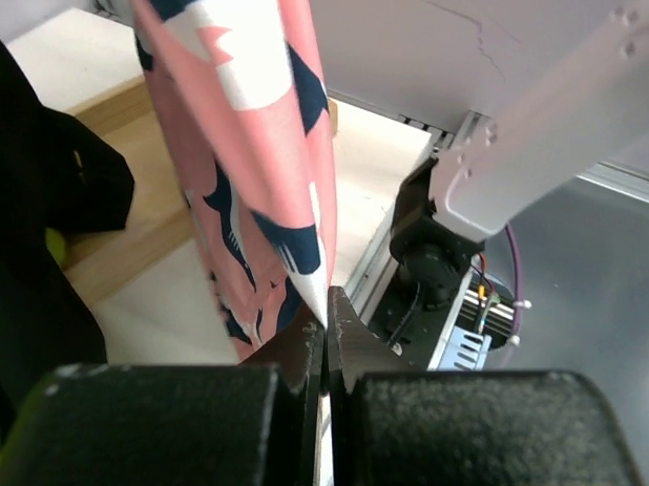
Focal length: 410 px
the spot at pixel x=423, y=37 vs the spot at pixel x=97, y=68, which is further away The spot at pixel x=97, y=68
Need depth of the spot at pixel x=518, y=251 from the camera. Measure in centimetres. Approx. 46.7 centimetres
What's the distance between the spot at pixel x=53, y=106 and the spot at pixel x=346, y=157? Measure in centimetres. Approx. 44.5 centimetres
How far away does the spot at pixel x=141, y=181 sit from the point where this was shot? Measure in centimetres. Approx. 51.8 centimetres
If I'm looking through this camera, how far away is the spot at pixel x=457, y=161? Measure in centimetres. Approx. 27.9 centimetres
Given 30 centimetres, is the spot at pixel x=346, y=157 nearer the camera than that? No
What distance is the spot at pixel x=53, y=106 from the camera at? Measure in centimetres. Approx. 61.0 centimetres
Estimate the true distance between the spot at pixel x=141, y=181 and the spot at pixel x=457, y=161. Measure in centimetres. Approx. 40.2 centimetres
